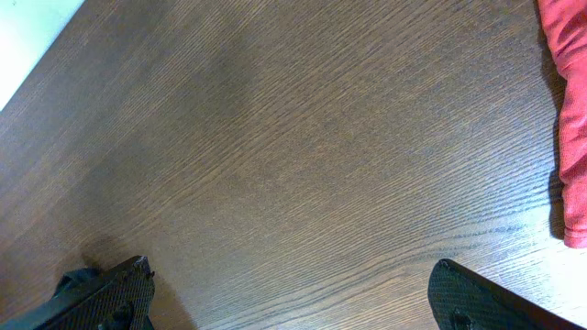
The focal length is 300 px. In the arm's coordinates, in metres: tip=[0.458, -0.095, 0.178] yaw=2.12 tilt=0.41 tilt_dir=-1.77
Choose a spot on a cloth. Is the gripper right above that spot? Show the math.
Cloth: at (559, 19)
Where the gripper would land: (354, 173)
Offset right in the picture: about 0.133 m
Offset up in the picture: about 0.116 m
Picture right, in the arm's axes = (cos(yaw), sin(yaw)) = (cos(2.12), sin(2.12)) = (-0.522, 0.853)
Picture up, in the arm's axes = (-sin(yaw), cos(yaw)) = (-0.853, -0.522)
Move = offset right * picture right + offset up * picture up = 0.133 * (-0.522, 0.853) + 0.116 * (-0.853, -0.522) = (-0.168, 0.053) m
New position = tip + move = (0.458, -0.095) + (-0.168, 0.053) = (0.290, -0.042) m
Length of the move = sqrt((-0.168)^2 + 0.053^2) = 0.176 m
Lined up (within 0.02 m)? 0.176 >= 0.02, so no
